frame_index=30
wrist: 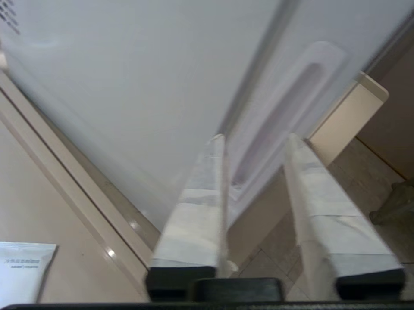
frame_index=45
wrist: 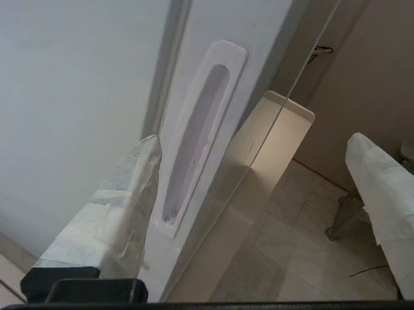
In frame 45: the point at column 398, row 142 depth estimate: 75 in
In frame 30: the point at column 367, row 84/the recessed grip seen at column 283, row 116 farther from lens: the point at column 367, row 84
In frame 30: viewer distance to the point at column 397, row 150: 79 in
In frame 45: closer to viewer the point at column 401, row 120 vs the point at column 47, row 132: the point at column 47, row 132
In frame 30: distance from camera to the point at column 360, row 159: 82 in
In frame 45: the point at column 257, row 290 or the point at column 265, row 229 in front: the point at column 257, row 290
